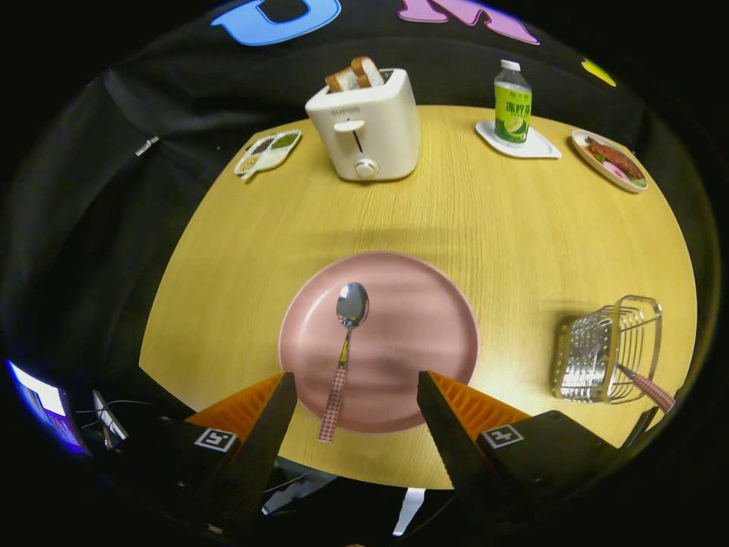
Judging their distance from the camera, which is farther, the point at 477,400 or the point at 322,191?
the point at 322,191

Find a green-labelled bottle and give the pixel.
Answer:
(512,102)

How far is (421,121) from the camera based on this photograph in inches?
16.70

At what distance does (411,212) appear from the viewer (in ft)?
1.03

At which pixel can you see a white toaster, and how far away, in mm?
[367,125], 249 mm

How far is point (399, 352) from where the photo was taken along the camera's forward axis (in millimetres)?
231

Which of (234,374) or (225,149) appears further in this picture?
(225,149)

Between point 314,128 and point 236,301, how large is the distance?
0.52 metres

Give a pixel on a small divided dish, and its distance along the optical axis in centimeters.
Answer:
[267, 152], 47.6 centimeters

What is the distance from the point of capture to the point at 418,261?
0.26 metres

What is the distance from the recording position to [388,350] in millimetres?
234

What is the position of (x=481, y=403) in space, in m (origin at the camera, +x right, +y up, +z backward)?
(0.058, -0.072, -0.096)

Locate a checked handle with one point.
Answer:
(649, 389)

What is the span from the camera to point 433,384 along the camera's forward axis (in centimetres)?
12.3

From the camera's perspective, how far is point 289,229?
13.80 inches

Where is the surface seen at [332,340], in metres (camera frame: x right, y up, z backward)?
(-0.034, -0.081, -0.251)

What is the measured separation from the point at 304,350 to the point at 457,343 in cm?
15.9

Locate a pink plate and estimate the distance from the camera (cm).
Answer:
(413, 304), 25.1 cm

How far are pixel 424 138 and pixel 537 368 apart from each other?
44.8 centimetres

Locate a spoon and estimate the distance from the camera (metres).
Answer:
(345, 342), 0.243 metres

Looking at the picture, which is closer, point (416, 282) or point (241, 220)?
point (416, 282)

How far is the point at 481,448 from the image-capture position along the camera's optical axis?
0.06 m

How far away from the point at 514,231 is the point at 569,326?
14.6 cm
